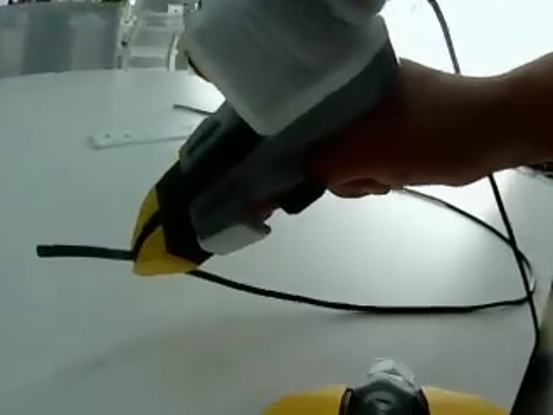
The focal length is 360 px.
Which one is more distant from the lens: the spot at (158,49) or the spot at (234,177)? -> spot at (158,49)
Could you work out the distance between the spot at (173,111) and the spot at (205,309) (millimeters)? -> 532
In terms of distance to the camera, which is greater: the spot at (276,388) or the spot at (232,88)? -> spot at (276,388)
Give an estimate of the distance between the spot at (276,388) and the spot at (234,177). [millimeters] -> 143
